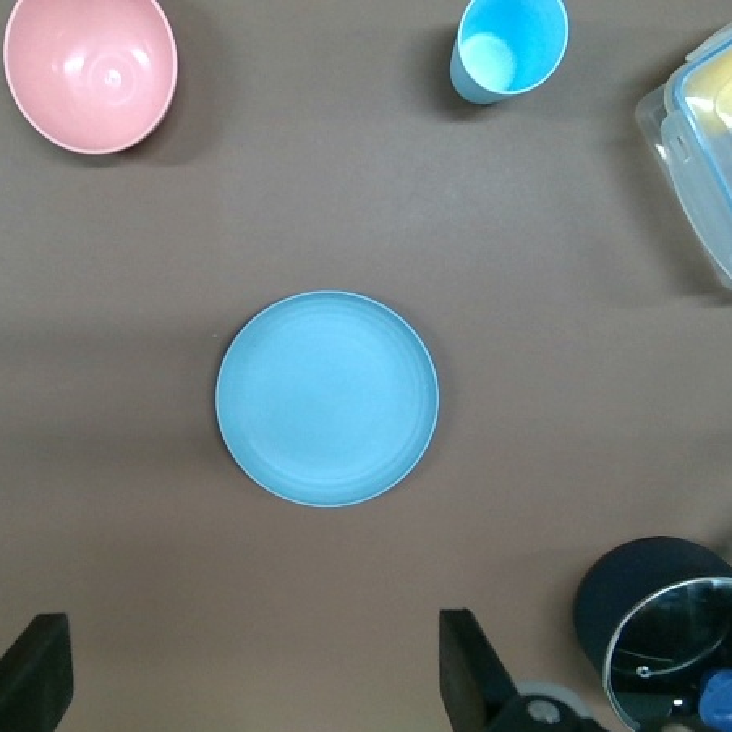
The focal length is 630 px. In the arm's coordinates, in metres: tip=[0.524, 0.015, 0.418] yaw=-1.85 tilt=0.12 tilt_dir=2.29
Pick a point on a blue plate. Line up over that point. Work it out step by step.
Blue plate: pixel (329, 384)
Where the gripper would land: (311, 359)
Offset right in the image ≈ 0.017 m
Offset up in the image ≈ -0.022 m
Image right, in the arm's axes = (cos(yaw), sin(yaw)) = (cos(-1.85), sin(-1.85)) = (-0.276, -0.961)
Image up, in the arm's axes = (-sin(yaw), cos(yaw)) = (0.961, -0.276)
Move = offset right * image right + offset up * image up = 0.017 * (-0.276, -0.961) + (-0.022) * (0.961, -0.276) = (-0.026, -0.010) m
Target = tip + move = (0.524, 0.015) + (-0.026, -0.010) = (0.498, 0.005) m
Length of the move = sqrt((-0.026)^2 + (-0.010)^2) = 0.028 m
Lined up already (within 0.02 m)? 0.028 >= 0.02, so no
